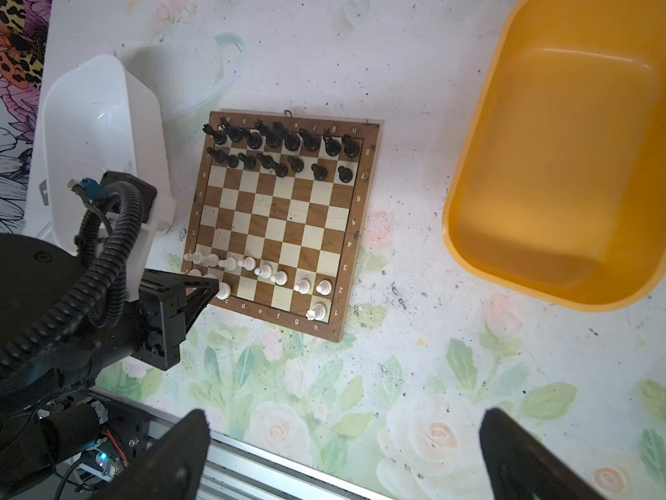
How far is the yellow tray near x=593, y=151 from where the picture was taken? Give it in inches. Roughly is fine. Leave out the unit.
10
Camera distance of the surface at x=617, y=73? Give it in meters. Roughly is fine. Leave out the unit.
0.26
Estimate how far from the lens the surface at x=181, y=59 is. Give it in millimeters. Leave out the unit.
446
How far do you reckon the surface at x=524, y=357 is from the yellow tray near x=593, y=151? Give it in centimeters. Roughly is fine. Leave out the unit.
20
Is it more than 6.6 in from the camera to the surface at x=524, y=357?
Yep
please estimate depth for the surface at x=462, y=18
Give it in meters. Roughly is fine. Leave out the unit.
0.32
